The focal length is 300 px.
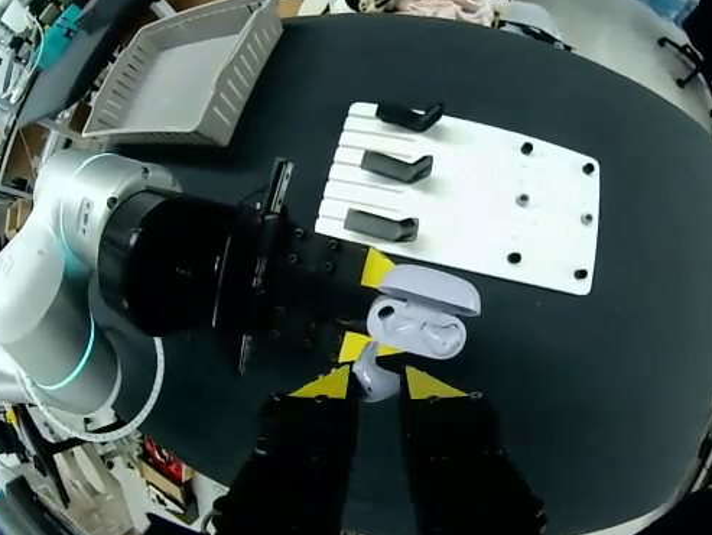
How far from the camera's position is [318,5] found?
1.951 feet

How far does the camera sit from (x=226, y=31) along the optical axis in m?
0.363

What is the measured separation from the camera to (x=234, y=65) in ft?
0.954

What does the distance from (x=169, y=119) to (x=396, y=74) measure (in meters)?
0.359

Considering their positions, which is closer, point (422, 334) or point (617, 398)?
point (422, 334)

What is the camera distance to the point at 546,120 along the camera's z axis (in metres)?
0.275

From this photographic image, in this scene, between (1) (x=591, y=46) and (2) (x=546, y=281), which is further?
(1) (x=591, y=46)

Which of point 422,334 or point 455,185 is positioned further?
point 455,185

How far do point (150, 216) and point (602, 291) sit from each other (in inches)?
15.31

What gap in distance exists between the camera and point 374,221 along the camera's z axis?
272mm

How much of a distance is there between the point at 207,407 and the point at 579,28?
2176 mm

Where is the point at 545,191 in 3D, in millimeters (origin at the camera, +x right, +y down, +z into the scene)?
(196, -78, 266)

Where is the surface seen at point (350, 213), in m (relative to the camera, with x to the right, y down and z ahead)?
(-0.006, -0.049, 0.275)

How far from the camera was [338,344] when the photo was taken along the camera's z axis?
0.160 metres

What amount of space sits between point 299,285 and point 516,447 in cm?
29.7

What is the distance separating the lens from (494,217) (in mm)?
275

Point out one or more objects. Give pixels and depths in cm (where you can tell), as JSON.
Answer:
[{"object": "white plate", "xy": [503, 201], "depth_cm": 27.4}, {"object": "open case", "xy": [420, 318], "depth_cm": 14.0}, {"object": "white earbud", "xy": [371, 373]}]

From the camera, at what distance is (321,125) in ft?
1.069
